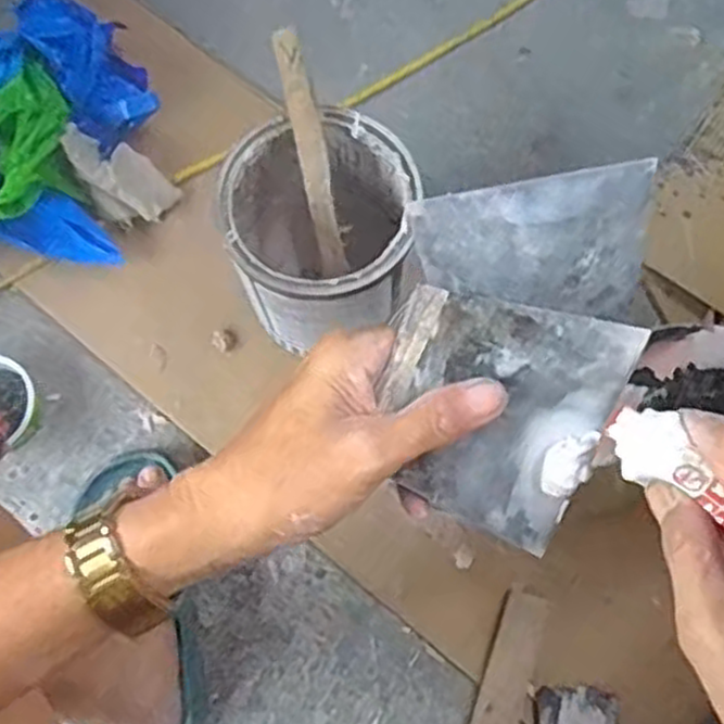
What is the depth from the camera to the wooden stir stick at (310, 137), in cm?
68.4
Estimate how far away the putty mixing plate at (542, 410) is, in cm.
33.1
